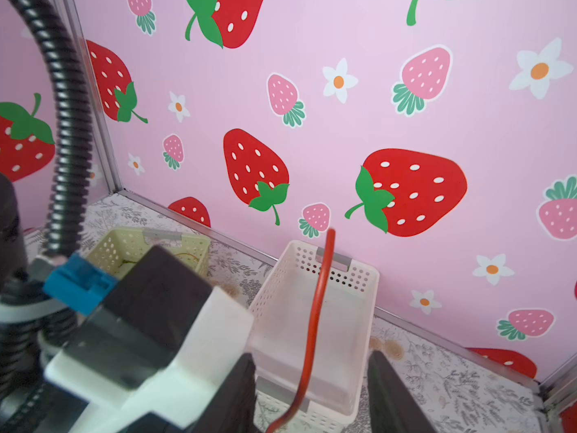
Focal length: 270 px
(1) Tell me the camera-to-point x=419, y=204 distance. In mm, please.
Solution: Along the camera's viewing axis, point x=419, y=204 is 477 millimetres out.
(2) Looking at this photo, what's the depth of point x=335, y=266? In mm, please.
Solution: Point x=335, y=266 appears at a camera distance of 613 millimetres.
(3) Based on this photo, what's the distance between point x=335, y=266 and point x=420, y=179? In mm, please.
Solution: From point x=335, y=266 to point x=420, y=179 it is 259 millimetres.
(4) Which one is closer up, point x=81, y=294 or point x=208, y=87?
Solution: Between point x=81, y=294 and point x=208, y=87, the one more in the foreground is point x=81, y=294.
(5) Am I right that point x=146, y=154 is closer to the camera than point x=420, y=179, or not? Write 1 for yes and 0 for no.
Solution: 0
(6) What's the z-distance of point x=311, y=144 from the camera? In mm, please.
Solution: Point x=311, y=144 is at a depth of 531 millimetres.
